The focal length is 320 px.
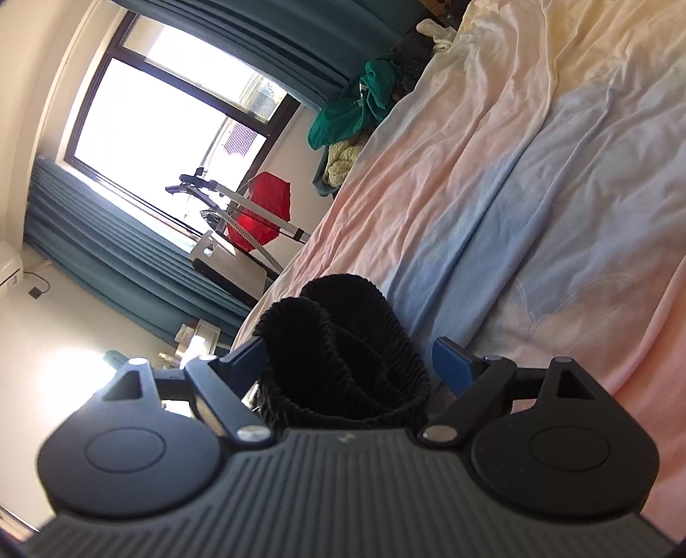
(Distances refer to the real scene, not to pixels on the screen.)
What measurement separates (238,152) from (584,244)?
198.2 centimetres

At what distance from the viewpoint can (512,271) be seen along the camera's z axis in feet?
0.733

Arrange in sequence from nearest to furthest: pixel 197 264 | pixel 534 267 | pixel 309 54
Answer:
pixel 534 267 < pixel 197 264 < pixel 309 54

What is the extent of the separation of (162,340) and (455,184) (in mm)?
2325

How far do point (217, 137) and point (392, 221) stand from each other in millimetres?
1734

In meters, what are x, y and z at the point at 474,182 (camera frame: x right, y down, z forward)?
(0.146, -0.098, 0.343)

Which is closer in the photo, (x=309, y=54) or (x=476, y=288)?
(x=476, y=288)

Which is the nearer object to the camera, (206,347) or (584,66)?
(584,66)

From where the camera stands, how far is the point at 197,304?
1966mm

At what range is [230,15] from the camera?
1.222 meters

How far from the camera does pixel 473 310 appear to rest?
0.241 meters

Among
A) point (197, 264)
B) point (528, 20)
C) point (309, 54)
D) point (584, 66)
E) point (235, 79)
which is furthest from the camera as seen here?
point (235, 79)

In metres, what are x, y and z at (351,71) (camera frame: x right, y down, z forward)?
(0.015, -1.021, 1.464)

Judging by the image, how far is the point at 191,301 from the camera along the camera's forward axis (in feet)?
6.408

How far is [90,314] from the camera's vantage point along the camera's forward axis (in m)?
1.706

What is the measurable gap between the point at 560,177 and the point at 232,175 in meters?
1.984

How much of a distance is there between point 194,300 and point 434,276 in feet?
6.556

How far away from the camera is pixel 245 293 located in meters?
1.206

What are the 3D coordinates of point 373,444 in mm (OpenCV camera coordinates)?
(5, 34, 54)

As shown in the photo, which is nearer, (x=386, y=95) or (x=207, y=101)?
(x=386, y=95)

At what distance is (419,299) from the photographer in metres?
0.314

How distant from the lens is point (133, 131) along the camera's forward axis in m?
1.647

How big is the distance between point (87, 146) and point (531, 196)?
262.1 centimetres
